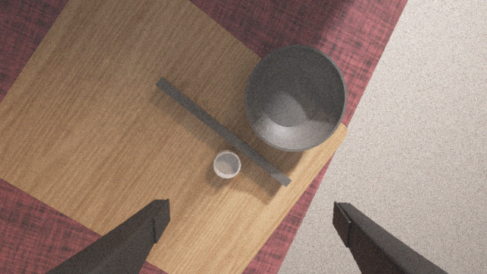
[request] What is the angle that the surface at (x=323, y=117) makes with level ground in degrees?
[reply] Approx. 43°.
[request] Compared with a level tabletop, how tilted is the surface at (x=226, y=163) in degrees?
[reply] Approx. 0°.
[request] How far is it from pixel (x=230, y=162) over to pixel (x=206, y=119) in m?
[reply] Approx. 0.067 metres.
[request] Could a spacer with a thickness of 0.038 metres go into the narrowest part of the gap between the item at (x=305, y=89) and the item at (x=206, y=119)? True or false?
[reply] False.
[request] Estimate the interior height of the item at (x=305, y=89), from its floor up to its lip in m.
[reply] Approx. 0.028 metres.
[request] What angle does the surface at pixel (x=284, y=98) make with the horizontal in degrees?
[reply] Approx. 0°.
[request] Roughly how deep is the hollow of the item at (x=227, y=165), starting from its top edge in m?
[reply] Approx. 0.012 metres.
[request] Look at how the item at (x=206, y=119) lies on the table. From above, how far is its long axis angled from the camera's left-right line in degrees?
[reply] Approx. 39°.
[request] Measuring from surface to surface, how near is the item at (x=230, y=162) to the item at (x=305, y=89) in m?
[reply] Approx. 0.040 metres.
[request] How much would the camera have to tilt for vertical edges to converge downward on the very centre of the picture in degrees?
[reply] Approx. 11°.
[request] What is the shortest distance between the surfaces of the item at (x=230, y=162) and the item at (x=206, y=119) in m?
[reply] Approx. 0.007 metres.
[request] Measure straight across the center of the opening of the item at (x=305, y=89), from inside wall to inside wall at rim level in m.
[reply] Approx. 0.120 metres.
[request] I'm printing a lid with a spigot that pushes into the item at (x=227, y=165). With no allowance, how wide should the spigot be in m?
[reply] Approx. 0.031 metres.
